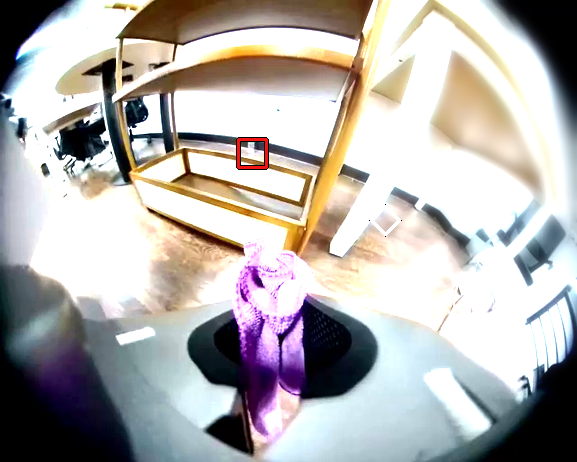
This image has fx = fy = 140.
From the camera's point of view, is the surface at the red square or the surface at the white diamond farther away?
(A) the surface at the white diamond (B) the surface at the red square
(B) the surface at the red square
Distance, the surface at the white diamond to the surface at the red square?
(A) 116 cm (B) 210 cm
(A) 116 cm
